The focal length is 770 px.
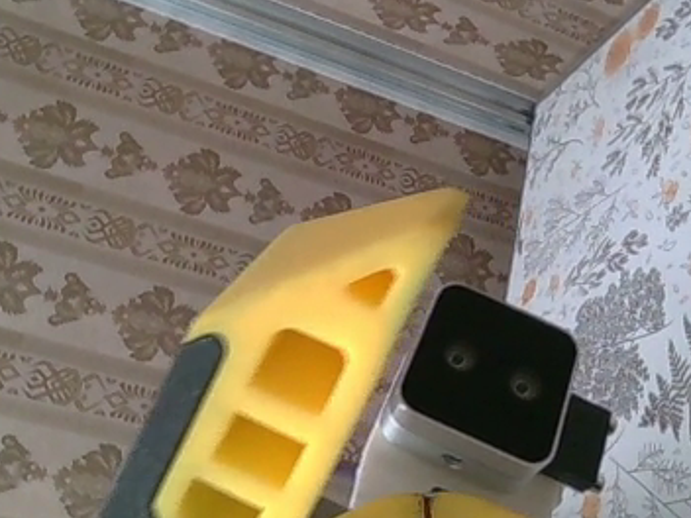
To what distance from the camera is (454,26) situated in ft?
2.463

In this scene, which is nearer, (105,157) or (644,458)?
(644,458)

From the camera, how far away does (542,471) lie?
0.624 ft

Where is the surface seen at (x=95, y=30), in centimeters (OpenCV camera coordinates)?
(-24.2, -22.2, 76.1)

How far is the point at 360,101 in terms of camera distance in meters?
0.813

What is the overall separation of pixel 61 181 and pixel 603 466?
52.5cm

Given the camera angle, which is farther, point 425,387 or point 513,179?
point 513,179

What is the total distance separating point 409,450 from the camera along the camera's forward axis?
0.195 meters

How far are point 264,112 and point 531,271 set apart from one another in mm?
317

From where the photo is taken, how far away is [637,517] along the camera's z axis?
1.376 feet

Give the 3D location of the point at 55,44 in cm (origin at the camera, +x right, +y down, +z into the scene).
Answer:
(-27.4, -20.5, 74.7)

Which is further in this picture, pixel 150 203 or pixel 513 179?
pixel 513 179

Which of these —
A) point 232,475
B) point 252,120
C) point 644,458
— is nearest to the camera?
point 232,475

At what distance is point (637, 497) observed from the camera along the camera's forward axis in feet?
1.393

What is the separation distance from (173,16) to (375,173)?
0.843 ft

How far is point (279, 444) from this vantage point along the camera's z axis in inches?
4.12

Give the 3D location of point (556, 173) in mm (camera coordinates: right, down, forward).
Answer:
(187, -76, 664)

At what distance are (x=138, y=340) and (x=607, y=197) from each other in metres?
0.419

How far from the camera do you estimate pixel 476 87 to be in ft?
2.684

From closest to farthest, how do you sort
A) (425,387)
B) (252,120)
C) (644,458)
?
(425,387), (644,458), (252,120)

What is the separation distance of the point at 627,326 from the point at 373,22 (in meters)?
0.436

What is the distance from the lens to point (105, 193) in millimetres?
723

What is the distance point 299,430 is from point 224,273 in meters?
0.639
